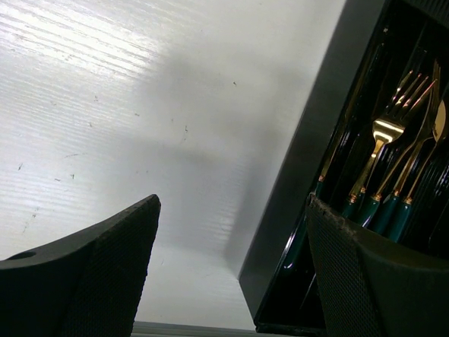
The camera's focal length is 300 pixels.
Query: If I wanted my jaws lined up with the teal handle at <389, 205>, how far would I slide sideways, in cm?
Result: From here, 13.6 cm right.
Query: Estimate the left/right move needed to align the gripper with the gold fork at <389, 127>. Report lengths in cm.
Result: 11.4 cm right or so.
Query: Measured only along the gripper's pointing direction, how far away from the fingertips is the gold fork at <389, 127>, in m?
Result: The gold fork at <389, 127>: 0.082 m.
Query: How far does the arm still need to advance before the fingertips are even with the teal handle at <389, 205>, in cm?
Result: Roughly 6.0 cm ahead of the tips.
